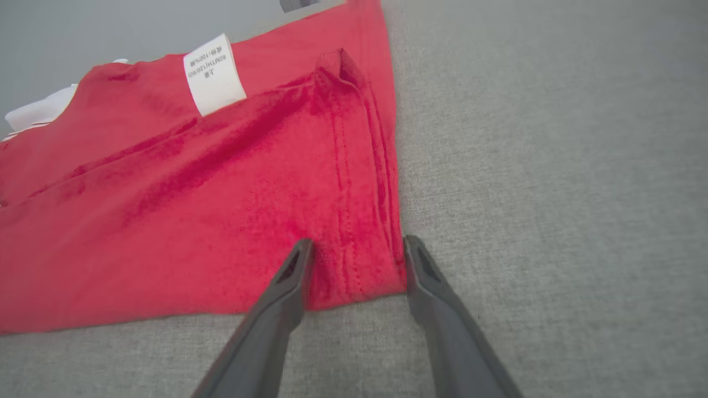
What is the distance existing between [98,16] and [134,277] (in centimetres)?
68.2

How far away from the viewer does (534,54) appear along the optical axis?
129 millimetres

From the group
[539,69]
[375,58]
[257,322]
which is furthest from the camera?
[375,58]

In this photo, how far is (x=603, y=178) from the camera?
0.090m

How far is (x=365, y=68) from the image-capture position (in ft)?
0.493

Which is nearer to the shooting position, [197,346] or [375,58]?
[197,346]

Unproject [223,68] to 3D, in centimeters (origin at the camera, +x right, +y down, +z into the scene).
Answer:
(-6.3, -7.4, 13.1)

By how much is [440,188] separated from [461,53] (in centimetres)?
9.0

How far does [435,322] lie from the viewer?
2.82 inches

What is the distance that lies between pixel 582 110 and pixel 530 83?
0.025 m

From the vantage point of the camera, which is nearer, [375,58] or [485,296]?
[485,296]

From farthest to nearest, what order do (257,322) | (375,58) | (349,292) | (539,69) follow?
1. (375,58)
2. (539,69)
3. (349,292)
4. (257,322)

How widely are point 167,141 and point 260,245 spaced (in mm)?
100

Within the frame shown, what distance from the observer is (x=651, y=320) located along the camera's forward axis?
0.225 ft

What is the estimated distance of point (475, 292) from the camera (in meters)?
0.084

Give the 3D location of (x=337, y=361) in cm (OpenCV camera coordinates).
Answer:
(-0.5, 4.4, 8.6)

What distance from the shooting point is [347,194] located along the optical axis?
0.367 ft

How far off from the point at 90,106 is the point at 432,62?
0.259 m

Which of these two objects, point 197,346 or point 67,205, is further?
point 67,205

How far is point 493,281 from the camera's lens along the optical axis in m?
0.084

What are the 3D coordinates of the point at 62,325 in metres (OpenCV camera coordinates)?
(-0.143, 0.051, 0.127)

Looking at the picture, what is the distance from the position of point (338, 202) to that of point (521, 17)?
15.1 centimetres

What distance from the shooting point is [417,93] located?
13.6cm
